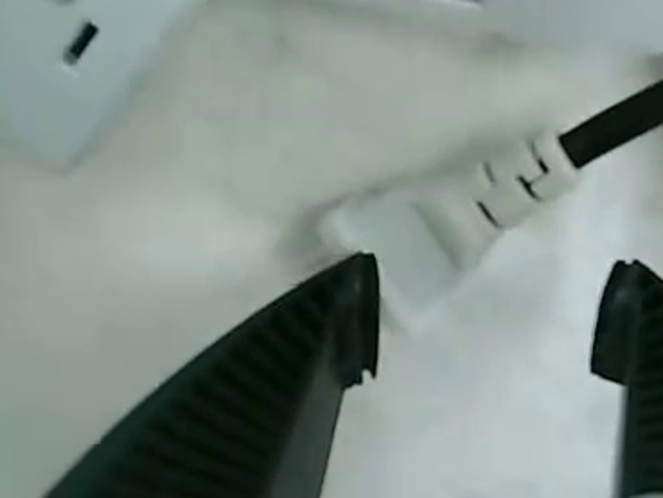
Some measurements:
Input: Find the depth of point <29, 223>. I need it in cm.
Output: Maybe 14.2 centimetres.
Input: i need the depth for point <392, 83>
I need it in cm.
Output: About 12.2 centimetres from the camera.
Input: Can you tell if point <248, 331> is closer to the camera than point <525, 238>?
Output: yep
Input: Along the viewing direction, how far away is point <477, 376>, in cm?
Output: 14.9 centimetres or so.
